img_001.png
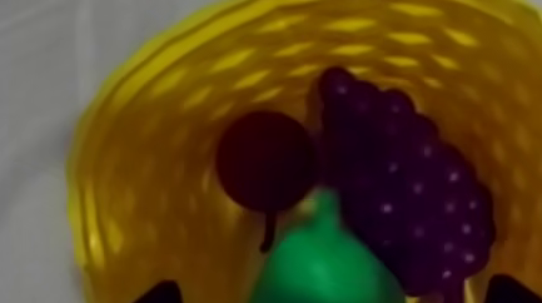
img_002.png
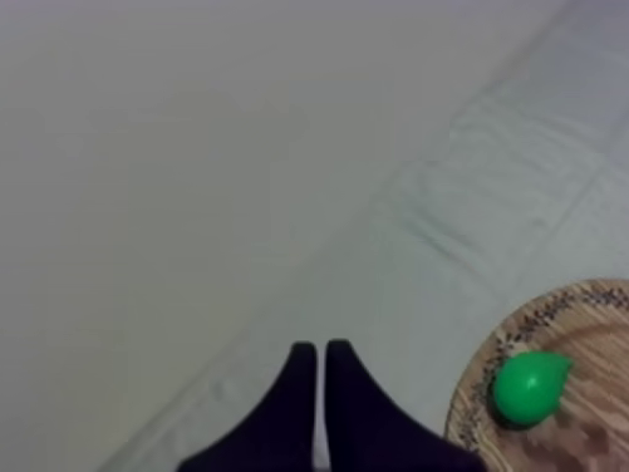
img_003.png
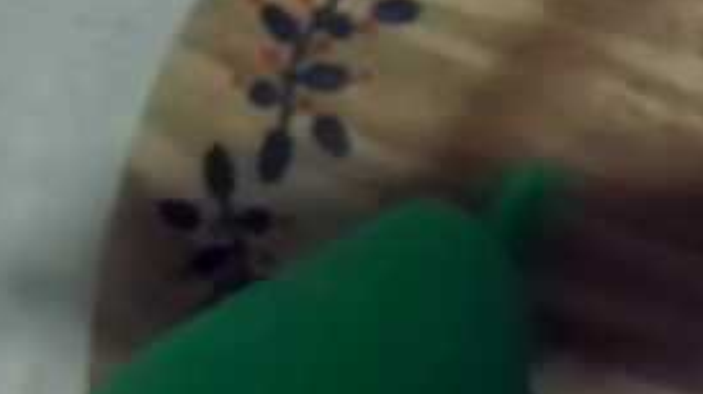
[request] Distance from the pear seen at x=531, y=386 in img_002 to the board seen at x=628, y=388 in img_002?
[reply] ~114 millimetres
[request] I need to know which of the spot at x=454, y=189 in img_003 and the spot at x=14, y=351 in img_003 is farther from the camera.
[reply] The spot at x=14, y=351 in img_003
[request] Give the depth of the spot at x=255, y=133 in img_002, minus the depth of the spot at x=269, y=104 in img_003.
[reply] 353 millimetres
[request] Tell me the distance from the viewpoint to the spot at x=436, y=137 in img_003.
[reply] ~180 millimetres
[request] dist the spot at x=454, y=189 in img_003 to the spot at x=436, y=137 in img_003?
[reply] ~10 millimetres
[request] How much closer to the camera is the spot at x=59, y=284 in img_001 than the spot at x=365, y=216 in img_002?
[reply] 319 millimetres
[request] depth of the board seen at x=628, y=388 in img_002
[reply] ~405 millimetres
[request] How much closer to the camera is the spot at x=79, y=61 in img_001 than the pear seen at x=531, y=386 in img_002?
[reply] 93 millimetres
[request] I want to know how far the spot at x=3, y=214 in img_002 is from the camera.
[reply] ~414 millimetres
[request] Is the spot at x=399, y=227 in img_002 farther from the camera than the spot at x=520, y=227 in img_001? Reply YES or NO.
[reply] YES
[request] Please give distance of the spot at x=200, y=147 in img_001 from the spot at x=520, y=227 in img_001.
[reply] ~162 millimetres
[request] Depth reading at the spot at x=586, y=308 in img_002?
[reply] ~473 millimetres
